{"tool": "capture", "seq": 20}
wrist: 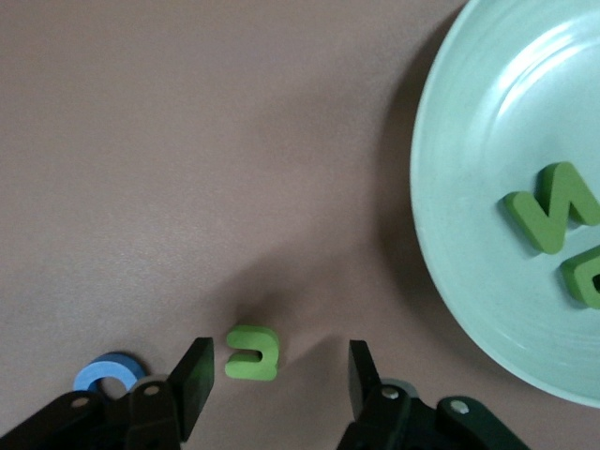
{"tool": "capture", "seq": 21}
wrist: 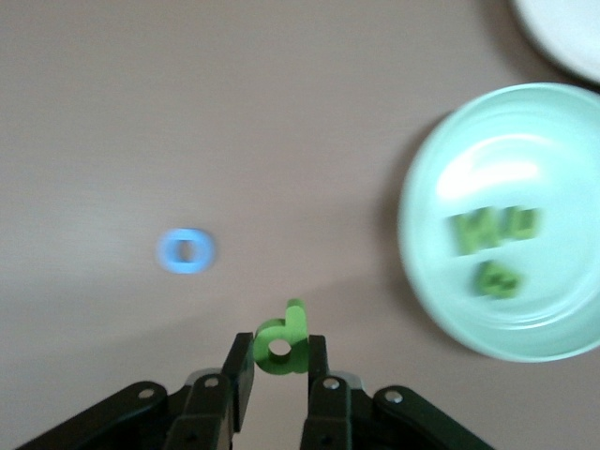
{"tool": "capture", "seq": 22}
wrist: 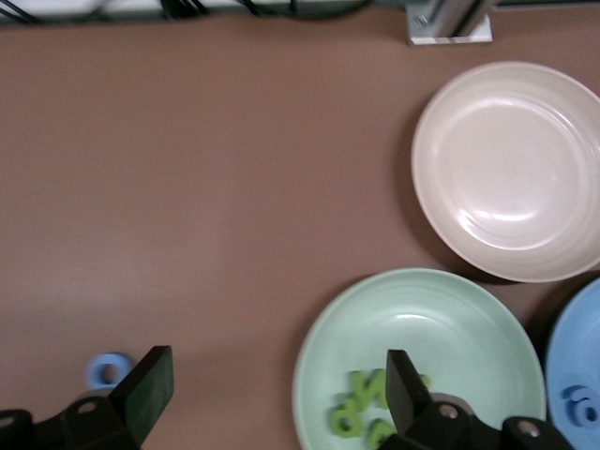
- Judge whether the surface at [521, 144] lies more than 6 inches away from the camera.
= Yes
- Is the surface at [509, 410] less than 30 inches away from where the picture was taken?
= Yes
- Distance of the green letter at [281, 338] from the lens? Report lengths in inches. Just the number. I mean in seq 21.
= 6
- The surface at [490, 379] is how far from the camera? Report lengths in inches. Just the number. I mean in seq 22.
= 12
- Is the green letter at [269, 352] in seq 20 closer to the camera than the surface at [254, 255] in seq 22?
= Yes
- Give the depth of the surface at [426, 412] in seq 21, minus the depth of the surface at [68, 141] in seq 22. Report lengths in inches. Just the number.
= -9
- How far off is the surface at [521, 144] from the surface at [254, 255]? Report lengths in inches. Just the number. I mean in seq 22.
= 10
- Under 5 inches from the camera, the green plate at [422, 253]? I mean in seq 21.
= No
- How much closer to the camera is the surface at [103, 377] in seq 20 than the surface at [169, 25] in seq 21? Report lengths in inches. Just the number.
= 4
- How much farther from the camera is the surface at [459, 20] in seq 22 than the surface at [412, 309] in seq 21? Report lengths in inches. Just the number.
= 2
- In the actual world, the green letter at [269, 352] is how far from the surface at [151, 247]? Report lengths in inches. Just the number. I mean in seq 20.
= 3
